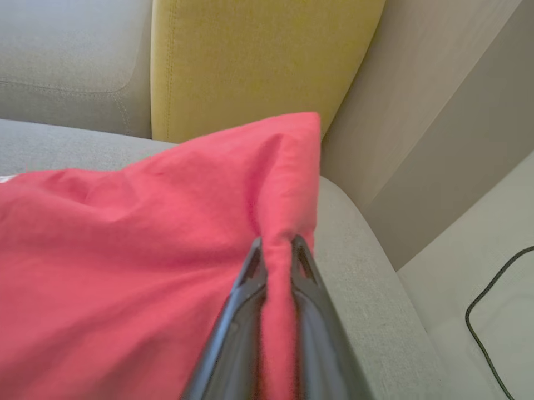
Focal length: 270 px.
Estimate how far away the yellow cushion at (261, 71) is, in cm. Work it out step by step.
Physical size ≈ 31.2 cm
Edge pixels: (151, 71), (356, 71)
Apparent size = 356 - 151 = 205 px
Depth = focal length * physical size / apparent size = 270 * 31.2 / 205 = 41.1 cm
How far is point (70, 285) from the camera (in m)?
0.109
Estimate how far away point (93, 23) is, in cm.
54.8
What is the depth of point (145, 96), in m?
0.497
